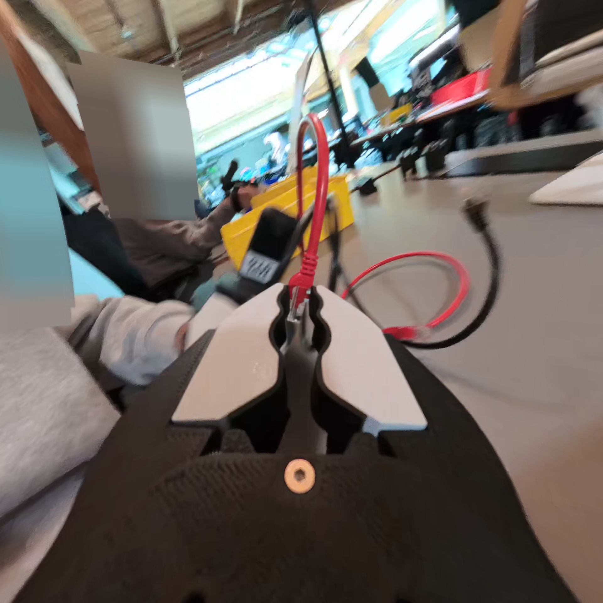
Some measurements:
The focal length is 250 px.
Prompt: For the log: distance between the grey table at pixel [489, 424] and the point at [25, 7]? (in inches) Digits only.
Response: 220.0

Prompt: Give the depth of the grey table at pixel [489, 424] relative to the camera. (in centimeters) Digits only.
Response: 16.0

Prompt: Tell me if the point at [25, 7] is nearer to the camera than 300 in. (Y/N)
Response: Y

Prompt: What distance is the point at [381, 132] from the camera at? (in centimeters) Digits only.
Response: 242.1

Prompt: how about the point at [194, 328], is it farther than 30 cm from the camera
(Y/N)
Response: N

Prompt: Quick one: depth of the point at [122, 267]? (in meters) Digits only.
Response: 1.157

